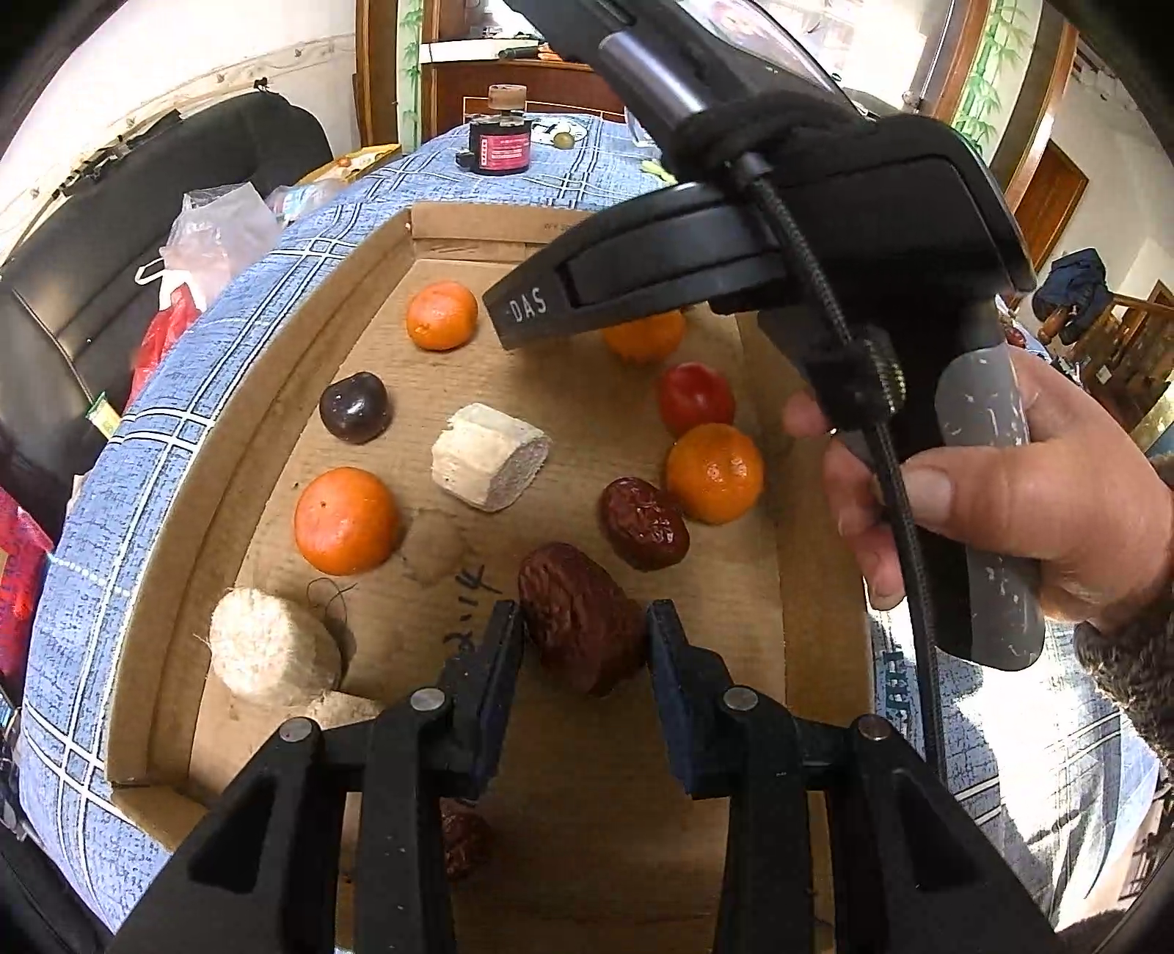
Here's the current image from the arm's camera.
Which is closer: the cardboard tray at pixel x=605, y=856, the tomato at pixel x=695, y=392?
cardboard tray
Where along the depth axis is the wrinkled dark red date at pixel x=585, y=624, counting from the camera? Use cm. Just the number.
10.7
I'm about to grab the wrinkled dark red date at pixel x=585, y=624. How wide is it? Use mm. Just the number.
27
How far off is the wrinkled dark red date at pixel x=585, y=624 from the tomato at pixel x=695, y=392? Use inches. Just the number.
3.8
